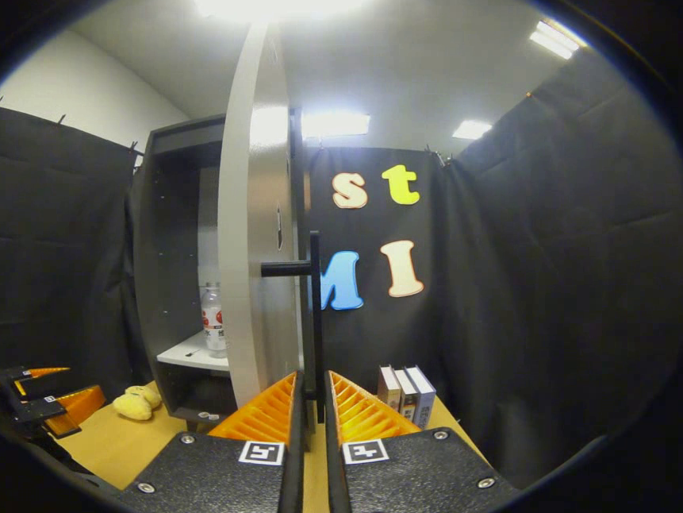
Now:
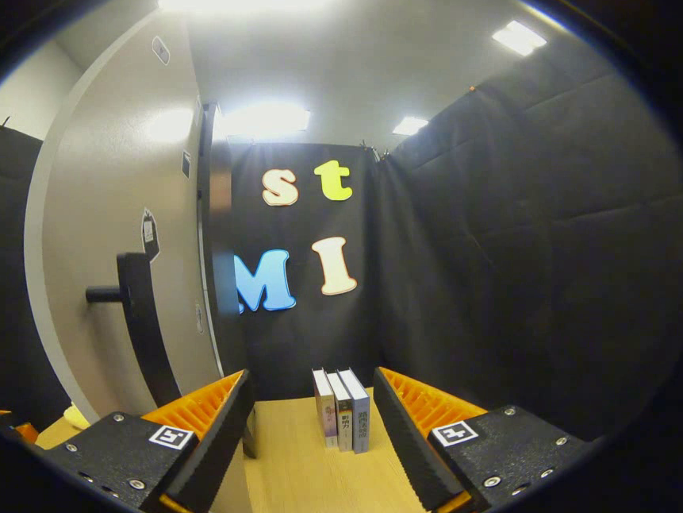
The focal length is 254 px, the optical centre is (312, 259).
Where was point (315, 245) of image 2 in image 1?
[384, 248]
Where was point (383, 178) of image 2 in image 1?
[449, 183]
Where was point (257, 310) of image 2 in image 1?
[325, 309]
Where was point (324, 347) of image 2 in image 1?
[388, 346]
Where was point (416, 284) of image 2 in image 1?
[480, 289]
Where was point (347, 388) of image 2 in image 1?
[413, 383]
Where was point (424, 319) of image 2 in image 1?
[486, 324]
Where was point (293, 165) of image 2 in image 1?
[361, 169]
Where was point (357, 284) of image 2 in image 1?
[423, 287]
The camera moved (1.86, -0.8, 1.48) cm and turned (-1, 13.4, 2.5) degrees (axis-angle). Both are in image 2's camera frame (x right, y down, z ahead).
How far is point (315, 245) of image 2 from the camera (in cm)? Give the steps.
Same point in image 1: (384, 248)
Lens distortion: small
Corrected for the turn = (384, 248) rotated by (1, -13.4, -2.5) degrees = (322, 242)
Parallax in x = 322 - 315 = 7 px, too small to triangulate
Depth ~ 45.5 cm
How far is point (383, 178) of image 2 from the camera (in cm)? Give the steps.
Same point in image 1: (449, 183)
Lens distortion: too large to triangulate
Depth ~ 47.5 cm
